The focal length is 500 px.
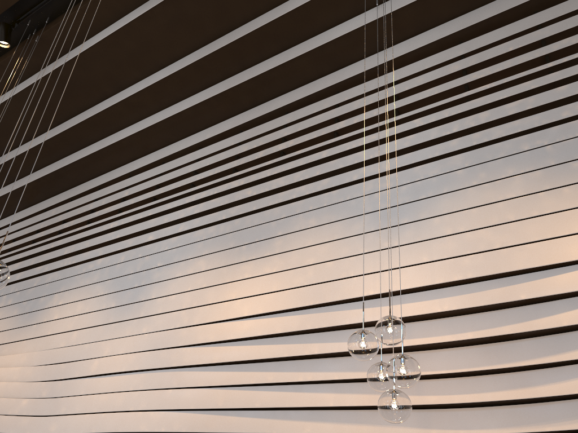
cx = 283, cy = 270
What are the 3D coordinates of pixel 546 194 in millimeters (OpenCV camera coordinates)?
(1692, -485, 3195)

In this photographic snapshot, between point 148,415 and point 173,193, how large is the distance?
2.62 m

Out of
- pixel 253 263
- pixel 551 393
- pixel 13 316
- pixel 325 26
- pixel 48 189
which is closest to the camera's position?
pixel 551 393

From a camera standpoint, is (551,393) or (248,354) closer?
(551,393)

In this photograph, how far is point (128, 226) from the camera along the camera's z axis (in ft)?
18.5

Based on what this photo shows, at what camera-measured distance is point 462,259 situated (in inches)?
130

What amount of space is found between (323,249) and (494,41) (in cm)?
224

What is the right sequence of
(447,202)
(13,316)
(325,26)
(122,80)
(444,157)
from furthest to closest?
(13,316) → (122,80) → (325,26) → (444,157) → (447,202)

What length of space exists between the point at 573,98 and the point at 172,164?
164 inches

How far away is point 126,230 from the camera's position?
5.64m

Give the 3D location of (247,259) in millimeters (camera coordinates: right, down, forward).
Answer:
(-315, -99, 4390)

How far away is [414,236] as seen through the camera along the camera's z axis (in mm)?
3582

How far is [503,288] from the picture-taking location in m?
3.13

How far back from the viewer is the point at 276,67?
16.2 ft

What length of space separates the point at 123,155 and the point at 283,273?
3371mm

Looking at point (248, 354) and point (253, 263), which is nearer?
point (248, 354)

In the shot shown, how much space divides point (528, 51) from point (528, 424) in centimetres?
288

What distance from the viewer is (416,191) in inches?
148

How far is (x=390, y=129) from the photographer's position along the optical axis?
417 cm

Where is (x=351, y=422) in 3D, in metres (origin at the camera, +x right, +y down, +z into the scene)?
(0.49, 1.08, 3.54)

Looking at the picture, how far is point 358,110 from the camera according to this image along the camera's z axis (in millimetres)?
4645

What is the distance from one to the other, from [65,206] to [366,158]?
15.4ft

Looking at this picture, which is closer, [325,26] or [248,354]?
[248,354]
